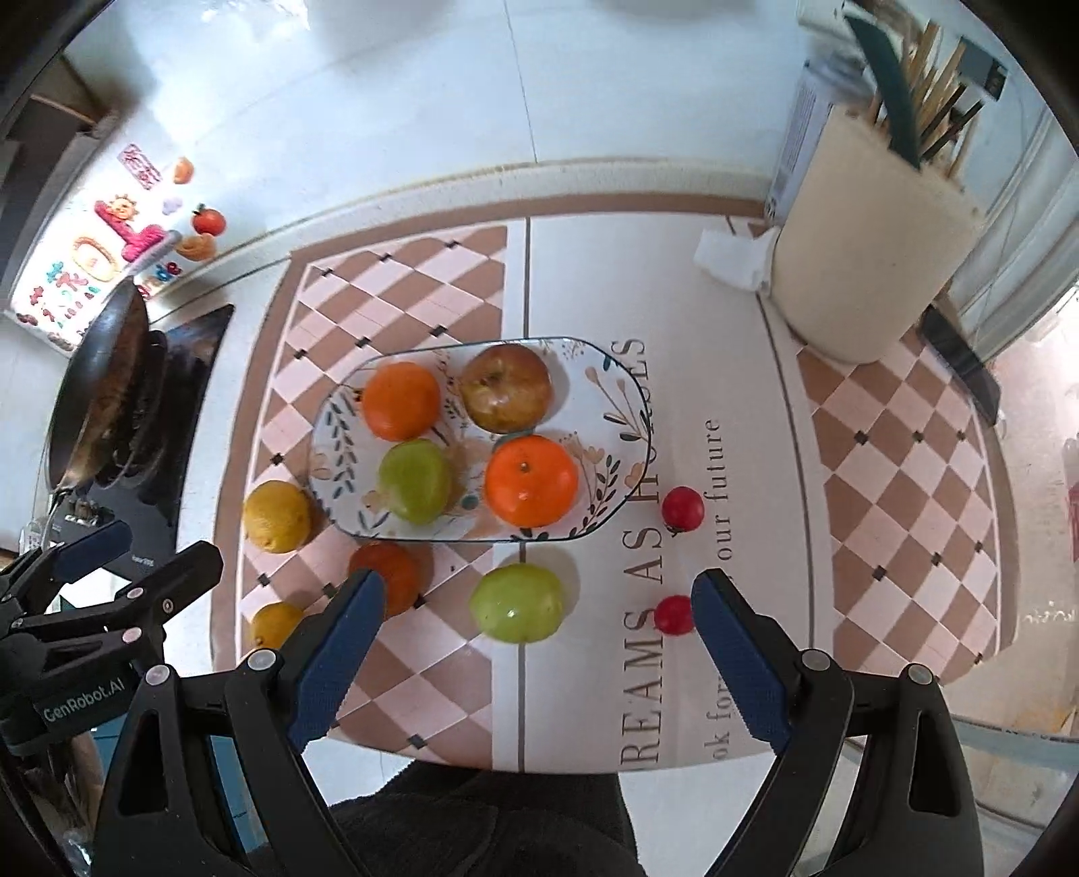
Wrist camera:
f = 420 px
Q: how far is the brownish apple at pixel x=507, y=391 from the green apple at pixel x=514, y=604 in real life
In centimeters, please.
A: ~13.6 centimeters
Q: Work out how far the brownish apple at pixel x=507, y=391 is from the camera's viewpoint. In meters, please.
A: Looks like 0.271 meters.
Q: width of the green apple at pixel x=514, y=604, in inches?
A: The green apple at pixel x=514, y=604: about 2.3 inches.
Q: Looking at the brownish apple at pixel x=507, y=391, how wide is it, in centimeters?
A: roughly 6.1 centimeters
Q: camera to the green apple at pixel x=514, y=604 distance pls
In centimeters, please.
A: That's 24.5 centimeters.
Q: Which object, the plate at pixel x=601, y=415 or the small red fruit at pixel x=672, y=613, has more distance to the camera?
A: the plate
